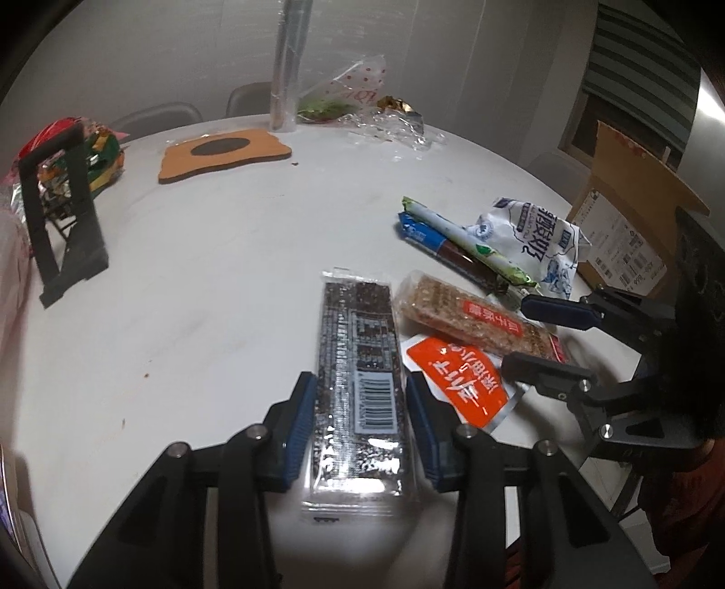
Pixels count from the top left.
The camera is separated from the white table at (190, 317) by 14 centimeters.
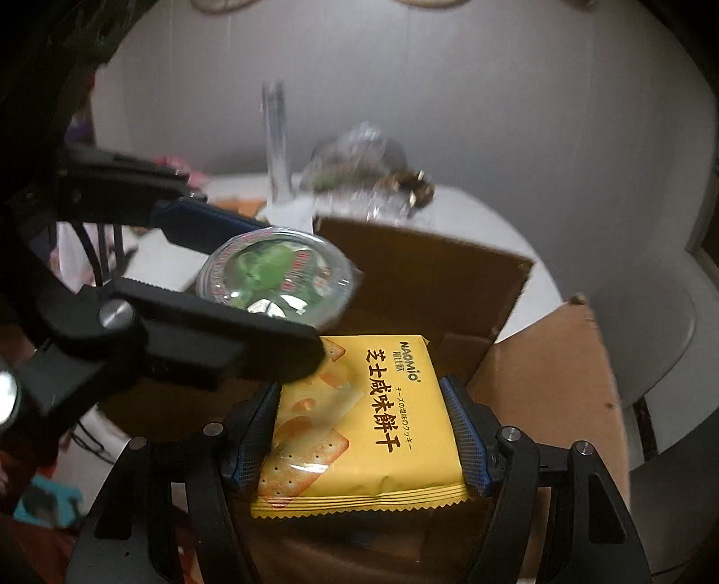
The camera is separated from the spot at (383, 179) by 57 centimeters.
